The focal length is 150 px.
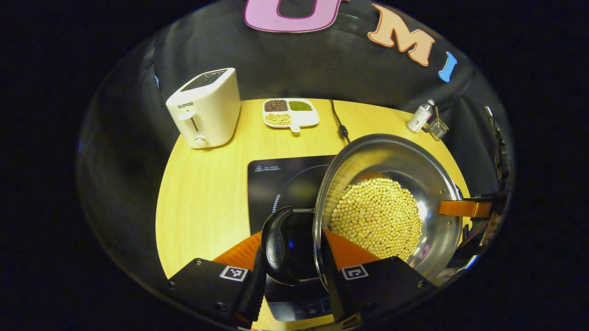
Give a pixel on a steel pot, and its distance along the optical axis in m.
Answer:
[395, 156], 0.188 m

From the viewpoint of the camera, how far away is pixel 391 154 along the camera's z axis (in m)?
0.186

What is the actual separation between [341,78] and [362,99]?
14.7 centimetres

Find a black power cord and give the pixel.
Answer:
(339, 124)

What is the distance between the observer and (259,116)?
1.289 ft

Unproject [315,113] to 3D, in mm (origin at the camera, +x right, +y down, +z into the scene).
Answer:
(64, -178, 401)

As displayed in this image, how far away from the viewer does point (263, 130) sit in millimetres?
357

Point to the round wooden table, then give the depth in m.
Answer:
[203, 197], 0.241 m

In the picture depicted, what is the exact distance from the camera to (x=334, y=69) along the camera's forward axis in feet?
1.200

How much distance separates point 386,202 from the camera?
0.197m

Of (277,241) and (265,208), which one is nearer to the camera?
(277,241)

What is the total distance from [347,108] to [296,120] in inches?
9.05

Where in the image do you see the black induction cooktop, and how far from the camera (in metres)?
(276, 184), 0.224 metres

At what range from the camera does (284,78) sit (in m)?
0.394

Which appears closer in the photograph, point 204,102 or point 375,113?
point 204,102

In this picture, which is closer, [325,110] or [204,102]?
[204,102]

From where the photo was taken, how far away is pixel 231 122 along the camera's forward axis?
31.3cm

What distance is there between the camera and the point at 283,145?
33.4cm

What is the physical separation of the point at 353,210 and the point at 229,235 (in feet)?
0.670

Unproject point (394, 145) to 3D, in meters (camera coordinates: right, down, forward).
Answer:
(0.143, -0.036, 0.173)

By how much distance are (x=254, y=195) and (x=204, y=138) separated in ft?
0.622

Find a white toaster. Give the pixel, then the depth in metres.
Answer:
(205,108), 0.214 metres
